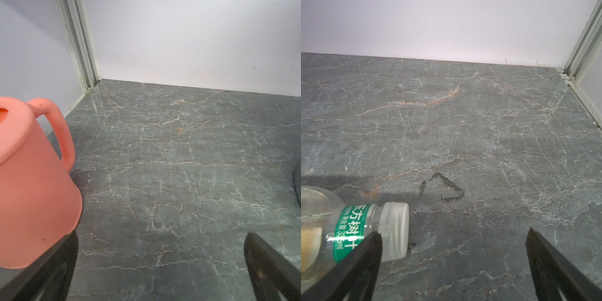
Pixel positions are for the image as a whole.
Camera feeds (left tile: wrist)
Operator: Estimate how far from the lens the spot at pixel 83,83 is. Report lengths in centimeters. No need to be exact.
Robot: Around 45 cm.
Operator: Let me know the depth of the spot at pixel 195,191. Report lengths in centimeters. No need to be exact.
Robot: 22 cm or so.
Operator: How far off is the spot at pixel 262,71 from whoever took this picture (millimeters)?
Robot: The depth is 365 mm.
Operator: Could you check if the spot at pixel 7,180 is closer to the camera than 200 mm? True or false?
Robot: true
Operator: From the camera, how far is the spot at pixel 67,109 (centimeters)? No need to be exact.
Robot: It's roughly 41 cm from the lens.
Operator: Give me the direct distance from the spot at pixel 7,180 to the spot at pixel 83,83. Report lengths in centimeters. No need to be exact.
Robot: They're about 39 cm apart.
